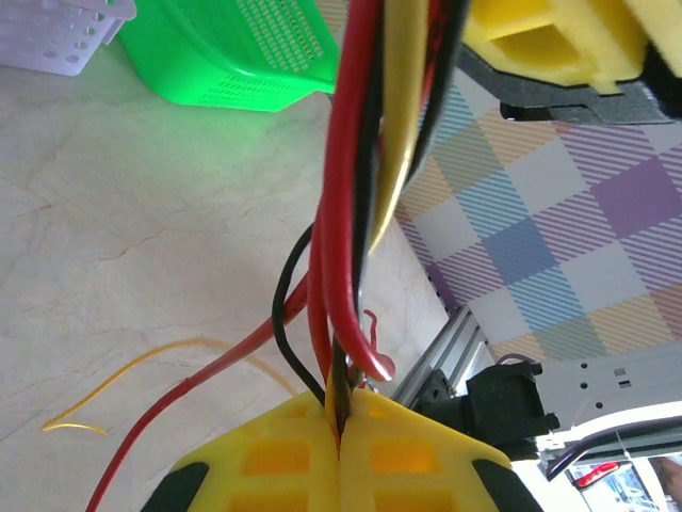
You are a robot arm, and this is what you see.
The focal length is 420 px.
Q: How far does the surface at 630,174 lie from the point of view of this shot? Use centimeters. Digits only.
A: 57.9
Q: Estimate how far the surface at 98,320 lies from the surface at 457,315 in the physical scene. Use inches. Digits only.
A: 22.2
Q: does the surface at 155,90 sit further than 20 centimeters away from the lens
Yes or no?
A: Yes
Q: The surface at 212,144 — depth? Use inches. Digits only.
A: 16.5
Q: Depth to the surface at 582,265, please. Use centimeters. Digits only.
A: 63.7
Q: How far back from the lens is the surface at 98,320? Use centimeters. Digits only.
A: 26.7
